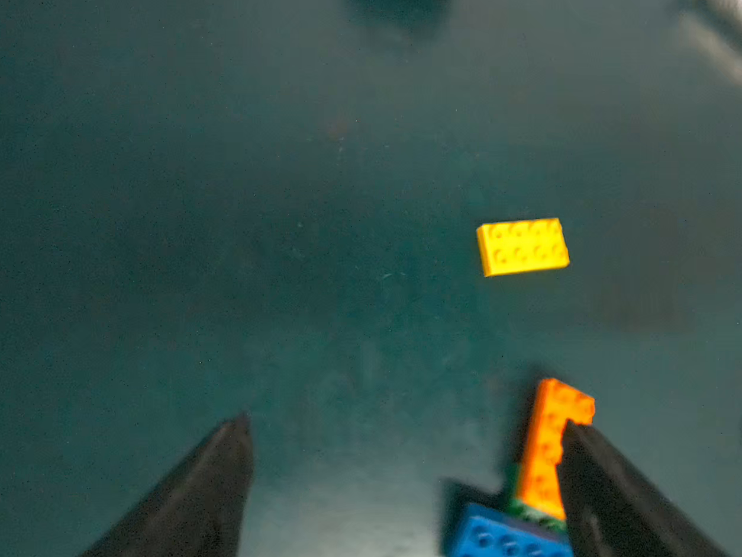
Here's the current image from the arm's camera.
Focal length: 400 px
Query: Is the yellow brick at <525, 245> located on the left relative to the gripper in this image? Reply YES or NO.
Result: NO
Query: Find the depth of the yellow brick at <525, 245>. I need it in cm.
Result: 28.8 centimetres
